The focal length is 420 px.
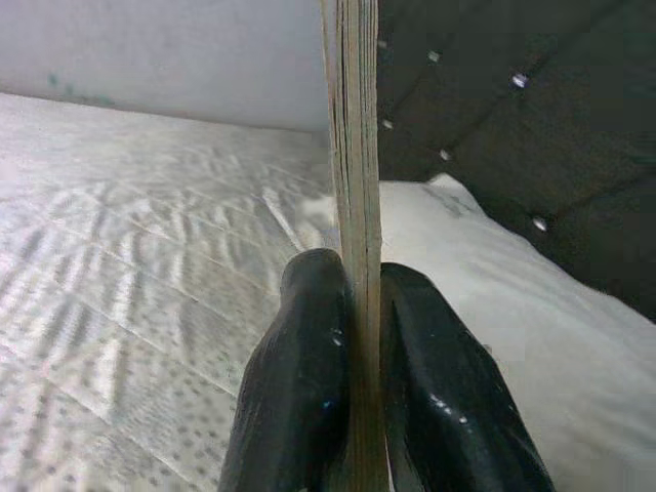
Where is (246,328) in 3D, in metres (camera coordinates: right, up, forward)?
(-0.117, -0.112, 0.560)

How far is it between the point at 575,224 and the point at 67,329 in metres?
0.690

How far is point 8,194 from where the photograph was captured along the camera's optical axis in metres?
0.716

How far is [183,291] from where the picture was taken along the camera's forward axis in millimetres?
594

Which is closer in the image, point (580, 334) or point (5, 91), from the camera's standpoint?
point (580, 334)

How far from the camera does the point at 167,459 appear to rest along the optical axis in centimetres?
38.2

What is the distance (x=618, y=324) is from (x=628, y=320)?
0.027 meters

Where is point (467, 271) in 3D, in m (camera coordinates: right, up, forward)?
(0.159, -0.031, 0.492)

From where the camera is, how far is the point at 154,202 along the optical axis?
804 millimetres

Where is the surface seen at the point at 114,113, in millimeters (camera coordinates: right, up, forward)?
(-649, 391, 1223)

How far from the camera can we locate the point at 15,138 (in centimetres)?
91.8

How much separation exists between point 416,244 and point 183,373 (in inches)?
12.74

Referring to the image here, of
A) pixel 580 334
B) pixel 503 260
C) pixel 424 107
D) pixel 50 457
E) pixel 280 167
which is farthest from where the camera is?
pixel 280 167

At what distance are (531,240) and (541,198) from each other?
0.228ft

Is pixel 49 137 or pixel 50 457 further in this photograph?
pixel 49 137

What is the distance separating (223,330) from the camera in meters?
0.546

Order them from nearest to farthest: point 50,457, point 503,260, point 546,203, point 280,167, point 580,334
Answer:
point 50,457 → point 580,334 → point 503,260 → point 546,203 → point 280,167

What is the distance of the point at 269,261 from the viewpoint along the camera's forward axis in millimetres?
716

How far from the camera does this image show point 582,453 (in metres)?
0.361

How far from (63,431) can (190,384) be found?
0.394ft

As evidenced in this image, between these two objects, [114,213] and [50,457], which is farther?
[114,213]

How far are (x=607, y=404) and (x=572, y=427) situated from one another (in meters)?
0.045

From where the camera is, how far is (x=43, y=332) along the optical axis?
18.70 inches
